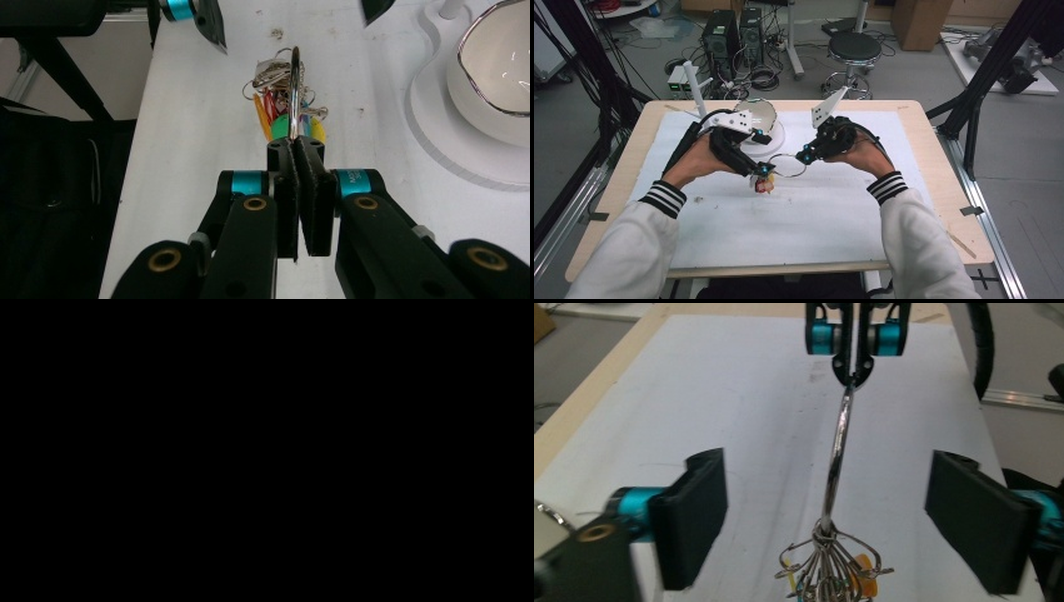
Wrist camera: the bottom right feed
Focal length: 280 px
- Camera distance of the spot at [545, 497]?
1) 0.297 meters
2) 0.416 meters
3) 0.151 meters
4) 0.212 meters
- 1) 0.297 meters
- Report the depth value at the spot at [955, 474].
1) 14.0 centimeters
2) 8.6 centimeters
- 2) 8.6 centimeters
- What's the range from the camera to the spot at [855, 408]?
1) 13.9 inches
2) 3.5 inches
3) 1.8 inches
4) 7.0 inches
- 1) 13.9 inches
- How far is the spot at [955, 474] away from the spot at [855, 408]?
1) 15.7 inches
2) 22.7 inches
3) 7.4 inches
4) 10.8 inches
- 4) 10.8 inches
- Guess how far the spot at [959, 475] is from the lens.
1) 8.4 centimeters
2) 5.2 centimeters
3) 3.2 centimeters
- 1) 8.4 centimeters
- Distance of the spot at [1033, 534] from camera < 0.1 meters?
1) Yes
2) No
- 1) Yes
